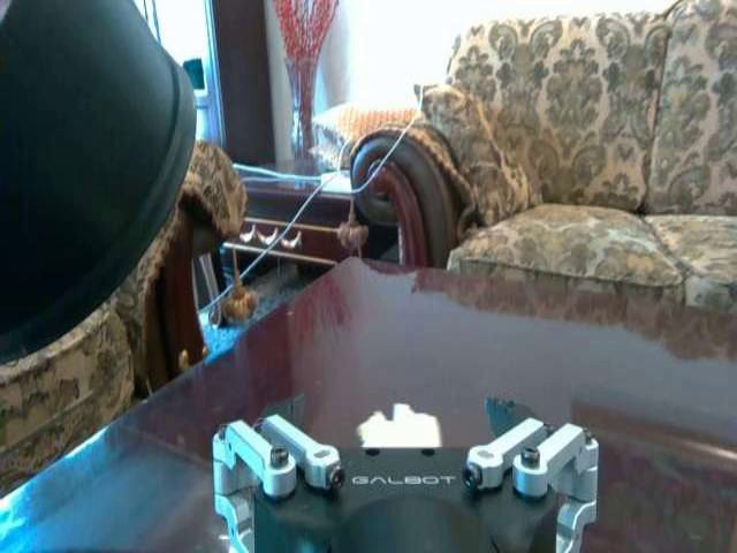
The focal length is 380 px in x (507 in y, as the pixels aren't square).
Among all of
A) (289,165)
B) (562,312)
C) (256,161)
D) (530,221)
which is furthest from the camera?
(256,161)

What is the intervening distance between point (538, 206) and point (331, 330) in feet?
3.506

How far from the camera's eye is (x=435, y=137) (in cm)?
111.4

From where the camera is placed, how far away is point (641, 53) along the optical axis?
1.265 m

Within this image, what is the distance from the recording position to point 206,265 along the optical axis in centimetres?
162.9

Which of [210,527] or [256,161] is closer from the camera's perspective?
[210,527]

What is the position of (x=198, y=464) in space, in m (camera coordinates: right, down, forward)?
(-0.124, 0.097, 0.265)

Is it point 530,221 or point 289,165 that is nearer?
point 530,221

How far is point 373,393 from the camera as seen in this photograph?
0.334 meters

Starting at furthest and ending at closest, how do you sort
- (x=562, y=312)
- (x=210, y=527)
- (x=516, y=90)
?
(x=516, y=90) > (x=562, y=312) > (x=210, y=527)

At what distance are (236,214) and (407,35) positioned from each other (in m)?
1.327

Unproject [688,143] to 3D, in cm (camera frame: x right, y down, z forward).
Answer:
(102.4, -33.9, 121.2)

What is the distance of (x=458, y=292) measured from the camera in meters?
0.527

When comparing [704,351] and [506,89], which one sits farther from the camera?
[506,89]

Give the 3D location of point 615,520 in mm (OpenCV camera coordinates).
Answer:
(145, 107, 223)

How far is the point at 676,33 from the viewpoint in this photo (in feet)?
4.074

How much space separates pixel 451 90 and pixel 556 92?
0.476 m

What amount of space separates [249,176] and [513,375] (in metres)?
1.466

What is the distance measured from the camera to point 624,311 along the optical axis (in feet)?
1.525

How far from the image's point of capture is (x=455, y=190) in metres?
1.071

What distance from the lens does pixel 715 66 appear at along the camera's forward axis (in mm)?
1186

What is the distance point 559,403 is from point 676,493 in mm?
91

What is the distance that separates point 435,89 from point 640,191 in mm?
755
